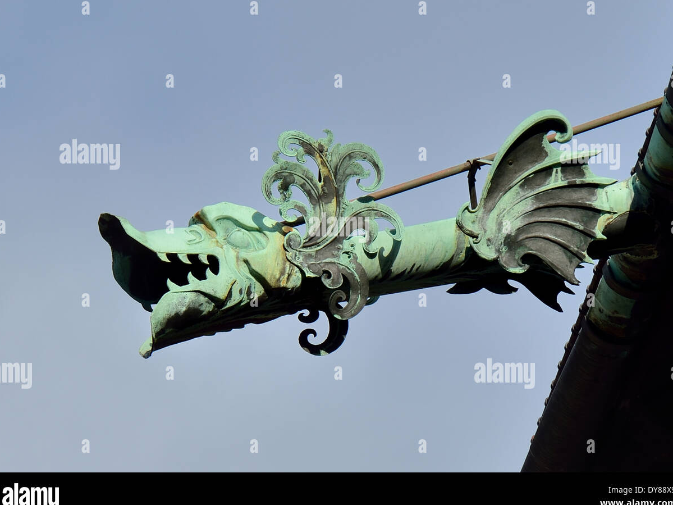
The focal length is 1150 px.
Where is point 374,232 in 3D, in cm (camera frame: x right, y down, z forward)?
(20, -10, 586)

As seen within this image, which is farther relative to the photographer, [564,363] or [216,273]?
[564,363]

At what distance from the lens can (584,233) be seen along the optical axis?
19.4 ft

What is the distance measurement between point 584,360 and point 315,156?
8.85 feet

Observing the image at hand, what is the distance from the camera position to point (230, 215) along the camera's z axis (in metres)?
5.86

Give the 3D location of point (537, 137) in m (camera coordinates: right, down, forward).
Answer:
(1.05, -0.60, 5.98)

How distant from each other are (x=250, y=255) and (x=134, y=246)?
1.88 ft

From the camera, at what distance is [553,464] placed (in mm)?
8237

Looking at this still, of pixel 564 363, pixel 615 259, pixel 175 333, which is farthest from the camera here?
pixel 564 363

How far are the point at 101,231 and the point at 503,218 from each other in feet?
6.70

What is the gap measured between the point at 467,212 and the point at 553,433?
2804 mm

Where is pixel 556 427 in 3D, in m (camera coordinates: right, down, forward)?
(1.55, 1.23, 8.09)

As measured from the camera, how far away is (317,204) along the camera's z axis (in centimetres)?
587

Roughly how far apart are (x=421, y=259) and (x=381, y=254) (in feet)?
0.73

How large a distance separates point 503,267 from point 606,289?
4.31 ft

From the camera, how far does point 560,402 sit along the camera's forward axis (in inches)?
313

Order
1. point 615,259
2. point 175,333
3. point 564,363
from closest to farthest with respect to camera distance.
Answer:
point 175,333 → point 615,259 → point 564,363

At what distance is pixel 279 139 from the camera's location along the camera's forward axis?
5.83 metres

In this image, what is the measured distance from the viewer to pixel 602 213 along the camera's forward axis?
5.97 m

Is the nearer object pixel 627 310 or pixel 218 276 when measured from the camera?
pixel 218 276

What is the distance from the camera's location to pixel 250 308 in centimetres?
572

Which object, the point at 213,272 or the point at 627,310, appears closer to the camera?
the point at 213,272

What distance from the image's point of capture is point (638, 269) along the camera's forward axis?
6547mm
